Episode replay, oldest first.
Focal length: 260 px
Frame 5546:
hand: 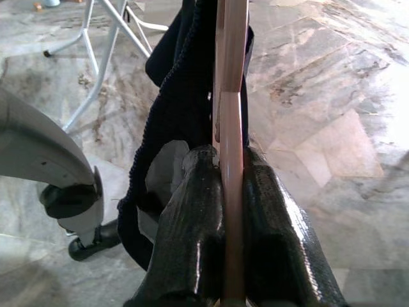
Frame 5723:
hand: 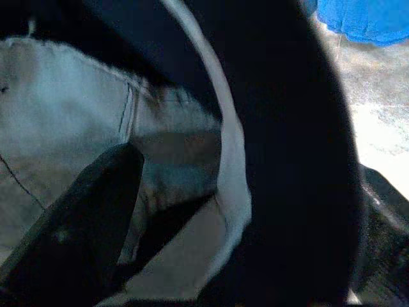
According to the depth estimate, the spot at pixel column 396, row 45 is 71.2 cm from the camera.
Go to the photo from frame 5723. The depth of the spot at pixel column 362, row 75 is 72.6 cm.
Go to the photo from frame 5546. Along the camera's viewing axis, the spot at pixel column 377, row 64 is 128.3 cm out.
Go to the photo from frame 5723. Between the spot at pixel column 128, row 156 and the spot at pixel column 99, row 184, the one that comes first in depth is the spot at pixel column 99, row 184.
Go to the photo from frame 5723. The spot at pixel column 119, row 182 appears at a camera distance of 8.2 cm.
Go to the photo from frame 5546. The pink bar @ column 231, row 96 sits 7.8 cm from the camera.
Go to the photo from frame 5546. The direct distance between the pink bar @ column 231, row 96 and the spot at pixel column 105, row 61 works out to 89.3 cm.
